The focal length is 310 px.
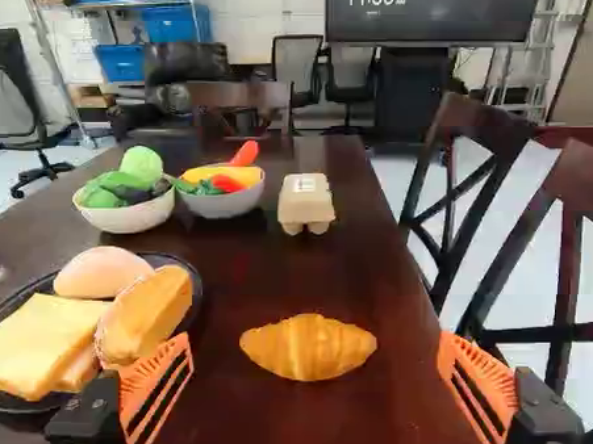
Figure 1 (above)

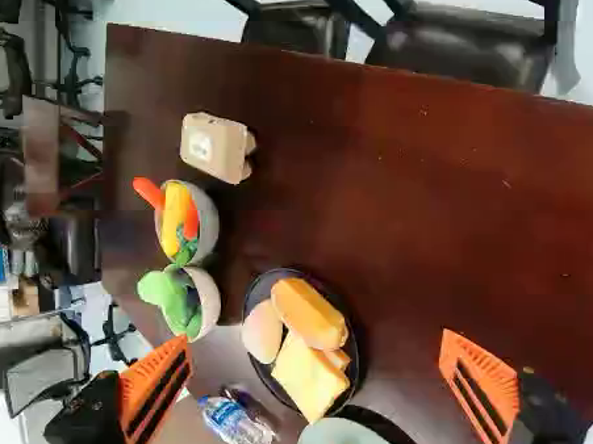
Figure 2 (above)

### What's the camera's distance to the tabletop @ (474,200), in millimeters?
It's roughly 347 mm from the lens.

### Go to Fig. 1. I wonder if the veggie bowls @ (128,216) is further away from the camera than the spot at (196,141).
No

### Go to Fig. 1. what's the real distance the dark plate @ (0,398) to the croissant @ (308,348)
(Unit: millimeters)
roughly 299 mm

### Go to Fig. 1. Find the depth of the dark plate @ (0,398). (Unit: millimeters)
292 mm.

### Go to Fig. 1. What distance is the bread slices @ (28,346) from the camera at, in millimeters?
316 mm, roughly.

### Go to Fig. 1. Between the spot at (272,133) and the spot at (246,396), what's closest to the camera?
The spot at (246,396), it seems.

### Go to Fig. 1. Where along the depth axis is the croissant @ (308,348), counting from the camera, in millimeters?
Roughly 296 mm from the viewpoint.

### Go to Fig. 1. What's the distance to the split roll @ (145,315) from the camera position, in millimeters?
Close to 326 mm.

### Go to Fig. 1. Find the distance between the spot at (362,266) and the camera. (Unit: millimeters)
Depth: 475 mm.

